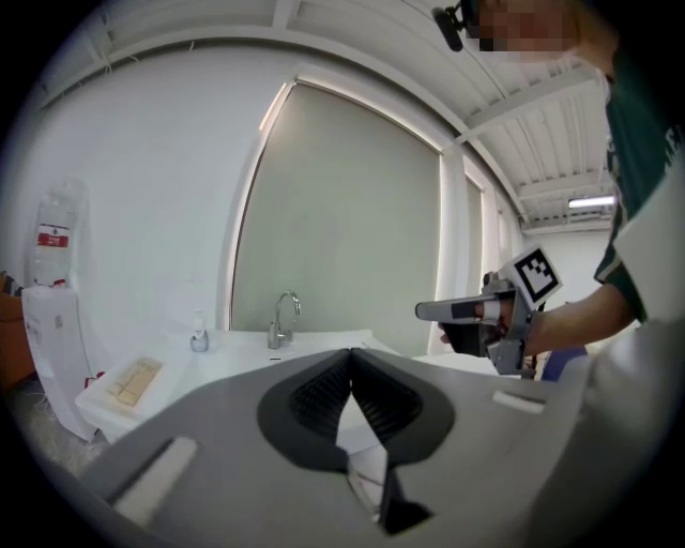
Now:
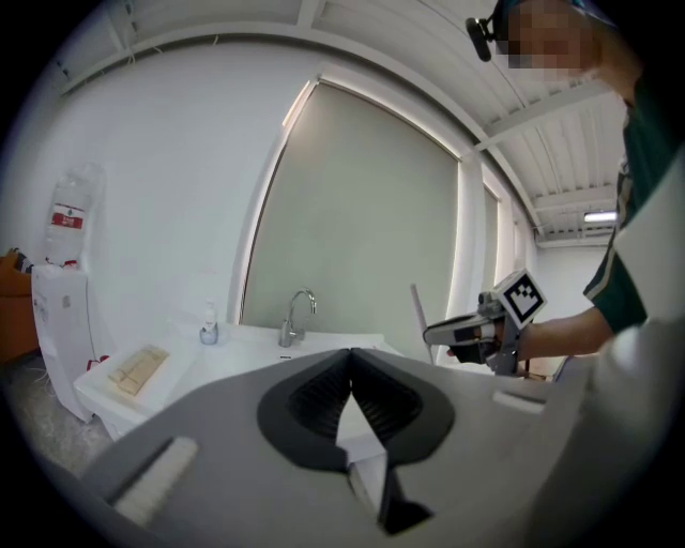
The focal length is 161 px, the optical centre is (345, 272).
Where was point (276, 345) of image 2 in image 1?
[266, 348]
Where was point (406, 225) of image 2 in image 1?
[388, 221]
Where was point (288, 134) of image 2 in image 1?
[266, 137]
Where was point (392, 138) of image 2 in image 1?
[372, 135]
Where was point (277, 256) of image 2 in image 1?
[261, 260]
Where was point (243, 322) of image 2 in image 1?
[233, 328]
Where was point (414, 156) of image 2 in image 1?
[395, 152]
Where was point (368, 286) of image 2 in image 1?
[354, 284]
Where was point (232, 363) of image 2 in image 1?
[224, 368]
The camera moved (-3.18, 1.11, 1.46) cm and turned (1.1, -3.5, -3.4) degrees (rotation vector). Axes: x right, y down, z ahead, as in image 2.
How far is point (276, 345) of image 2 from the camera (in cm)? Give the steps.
Match in image 1: (266, 348)
Lens distortion: too large to triangulate
Depth by eye ≈ 58.2 cm
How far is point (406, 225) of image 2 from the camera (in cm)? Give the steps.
Match in image 1: (388, 221)
Lens distortion: small
Without the rotation = (388, 221) rotated by (-1.1, 3.5, 3.4) degrees = (401, 226)
Shift in x = 401 − 406 = -5 px, too small to triangulate
Depth by eye ≈ 106.1 cm
